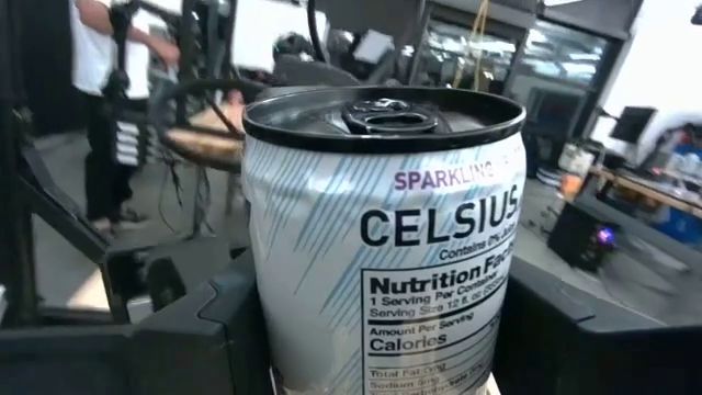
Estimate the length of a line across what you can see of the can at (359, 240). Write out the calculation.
Physical size ≈ 4.8 cm
Edge pixels: (251, 240), (513, 240)
Size in the image = 513 − 251 = 262 px
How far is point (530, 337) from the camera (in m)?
0.067
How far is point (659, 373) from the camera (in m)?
0.043
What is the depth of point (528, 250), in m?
3.307
